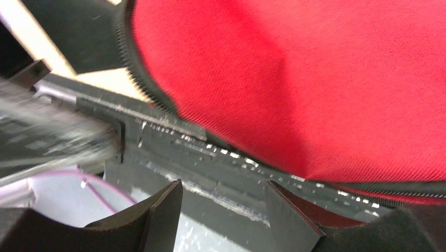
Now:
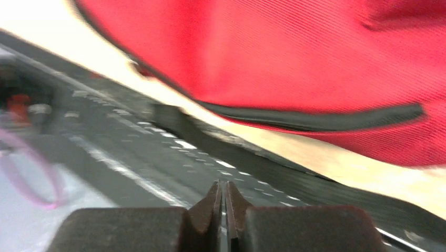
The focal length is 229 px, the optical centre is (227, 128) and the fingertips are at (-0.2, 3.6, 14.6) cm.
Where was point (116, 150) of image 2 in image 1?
[188, 173]
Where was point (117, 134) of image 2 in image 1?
[187, 158]
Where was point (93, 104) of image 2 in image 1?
[161, 133]
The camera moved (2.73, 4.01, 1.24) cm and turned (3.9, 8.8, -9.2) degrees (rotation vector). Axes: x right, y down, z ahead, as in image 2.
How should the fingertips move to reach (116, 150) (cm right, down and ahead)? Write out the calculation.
Match in image 1: (188, 173)
Lens distortion: small
Corrected for the turn = (188, 173) rotated by (-3.9, -8.8, 9.2) degrees = (141, 181)
Disparity in y = 181 − 150 = 31 px
Pixels from centre = 181 − 128 = 53 px
Depth = (focal length × move down − pixels from centre × move ahead) ÷ disparity = (229 × 4.01 − 53 × 1.24) ÷ 31 = (918.29 − 65.72) ÷ 31 = 852.57 ÷ 31 = 27.5 cm
Right of the camera = (x − centre x) × depth ÷ focal length = (116 − 227) × 27.5 ÷ 229 = -13.3 cm
Down from the camera = (y − centre y) × depth ÷ focal length = (150 − 128) × 27.5 ÷ 229 = 2.6 cm
From the fingertips = (right, down, depth) − fingertips = (-13.3, 2.6, 27.5) − (-0.2, 3.6, 14.6) = (-13.1, -1.0, 12.9) cm
If I closed now, would that point be between the fingertips? no
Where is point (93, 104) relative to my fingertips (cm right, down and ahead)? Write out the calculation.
Match in image 1: (161, 133)
Lens distortion: small
Corrected for the turn = (161, 133) rotated by (-3.9, -8.8, 9.2) degrees = (120, 135)
Disparity in y = 135 − 104 = 31 px
Pixels from centre = 135 − 128 = 7 px
Depth = (focal length × move down − pixels from centre × move ahead) ÷ disparity = (229 × 4.01 − 7 × 1.24) ÷ 31 = (918.29 − 8.68) ÷ 31 = 909.61 ÷ 31 = 29.3 cm
Right of the camera ≈ -17.3 cm
Down from the camera ≈ -3.2 cm
From the fingertips = (right, down, depth) − fingertips = (-17.3, -3.2, 29.3) − (-0.2, 3.6, 14.6) = (-17.1, -6.8, 14.7) cm
If I closed now, would that point be between the fingertips? no
